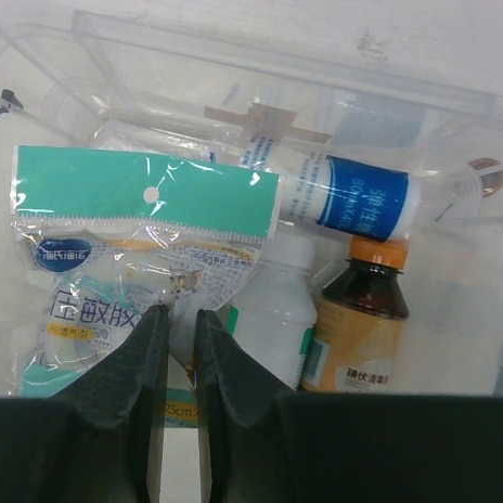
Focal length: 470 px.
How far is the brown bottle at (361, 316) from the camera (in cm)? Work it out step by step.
Real span ≈ 4.0 cm
Endpoints: (318, 306), (401, 326)
Span in pixels = √((401 − 318)² + (326 − 306)²) = 85 px
Depth = focal length × real span / span in pixels = 470 × 4.0 / 85 = 22.1 cm
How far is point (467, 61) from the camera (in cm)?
26.0
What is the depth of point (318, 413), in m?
0.033
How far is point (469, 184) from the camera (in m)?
0.212
